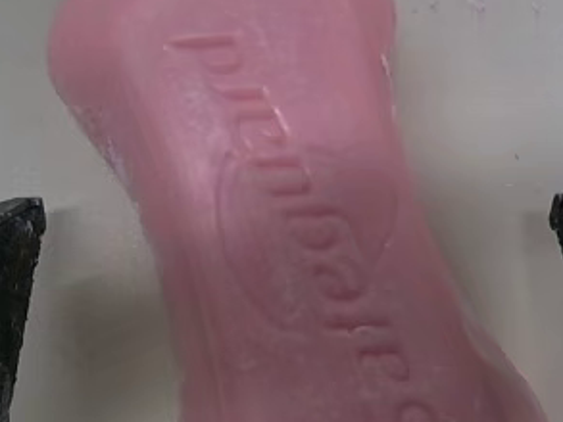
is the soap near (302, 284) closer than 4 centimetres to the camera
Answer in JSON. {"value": false}
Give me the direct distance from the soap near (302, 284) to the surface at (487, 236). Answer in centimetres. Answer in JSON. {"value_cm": 4.6}
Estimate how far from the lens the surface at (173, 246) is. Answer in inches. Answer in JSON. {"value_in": 3.7}
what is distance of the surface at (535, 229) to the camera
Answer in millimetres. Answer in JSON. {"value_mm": 125}
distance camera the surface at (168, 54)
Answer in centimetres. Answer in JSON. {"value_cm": 9.6}
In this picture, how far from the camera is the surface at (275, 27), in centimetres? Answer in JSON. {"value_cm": 9.8}
